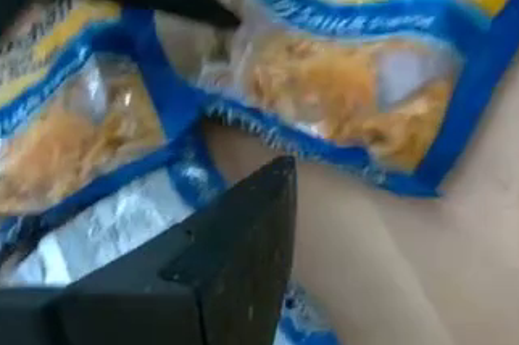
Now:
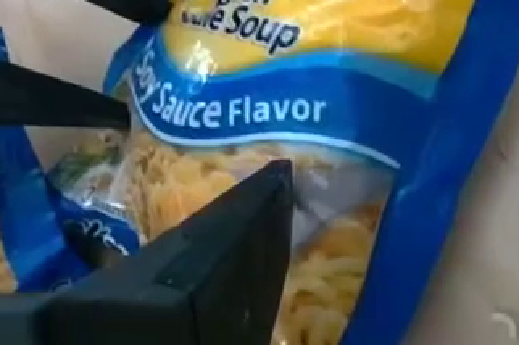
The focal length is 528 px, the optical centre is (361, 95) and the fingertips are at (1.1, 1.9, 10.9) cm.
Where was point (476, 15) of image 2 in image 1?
out of view
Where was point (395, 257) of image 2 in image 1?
[459, 108]
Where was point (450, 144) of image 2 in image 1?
[493, 57]
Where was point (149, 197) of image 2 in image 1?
[298, 67]
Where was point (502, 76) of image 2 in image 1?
out of view
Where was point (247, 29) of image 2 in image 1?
out of view
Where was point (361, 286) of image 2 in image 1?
[443, 119]
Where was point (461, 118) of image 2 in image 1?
[501, 43]
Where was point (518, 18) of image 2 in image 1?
out of view
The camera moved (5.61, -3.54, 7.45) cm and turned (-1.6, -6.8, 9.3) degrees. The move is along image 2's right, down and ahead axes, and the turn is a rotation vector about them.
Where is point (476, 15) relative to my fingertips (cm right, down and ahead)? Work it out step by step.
Match in image 1: out of view, so can't triangulate
Estimated depth ≈ 12.4 cm
Right of the camera = (x - centre x) × depth / focal length = (476 - 361) × 12.4 / 528 = 2.7 cm
Down from the camera = (y - centre y) × depth / focal length = (15 - 95) × 12.4 / 528 = -1.9 cm
From the fingertips = (right, down, depth) - fingertips = (2.7, -1.9, 12.4) - (1.1, 1.9, 10.9) = (1.6, -3.8, 1.5) cm
Would closing now pinch that exact spot? no
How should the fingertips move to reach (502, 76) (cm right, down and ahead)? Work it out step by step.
Match in image 1: out of view, so can't triangulate
Estimated depth ≈ 12.3 cm
Right of the camera = (x - centre x) × depth / focal length = (502 - 361) × 12.3 / 528 = 3.3 cm
Down from the camera = (y - centre y) × depth / focal length = (76 - 95) × 12.3 / 528 = -0.4 cm
From the fingertips = (right, down, depth) - fingertips = (3.3, -0.4, 12.3) - (1.1, 1.9, 10.9) = (2.2, -2.3, 1.4) cm
Would closing now pinch that exact spot? no
